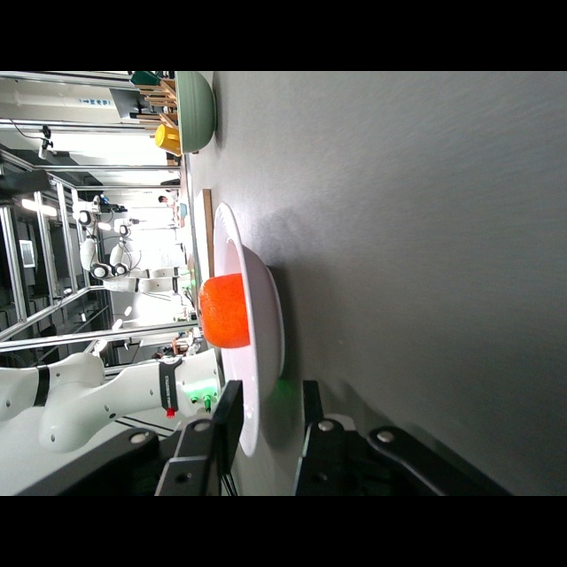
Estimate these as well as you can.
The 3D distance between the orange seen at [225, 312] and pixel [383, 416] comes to 6.4 inches.
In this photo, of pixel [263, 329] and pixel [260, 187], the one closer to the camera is pixel [263, 329].
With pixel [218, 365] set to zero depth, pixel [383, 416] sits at -29.0 inches.
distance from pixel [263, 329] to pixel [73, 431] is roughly 28.1 inches
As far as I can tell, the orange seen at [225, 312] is 10.6 inches from the camera.
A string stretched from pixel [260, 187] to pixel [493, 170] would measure 9.3 inches.
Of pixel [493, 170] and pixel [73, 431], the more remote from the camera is pixel [73, 431].
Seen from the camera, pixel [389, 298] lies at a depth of 5.0 inches.
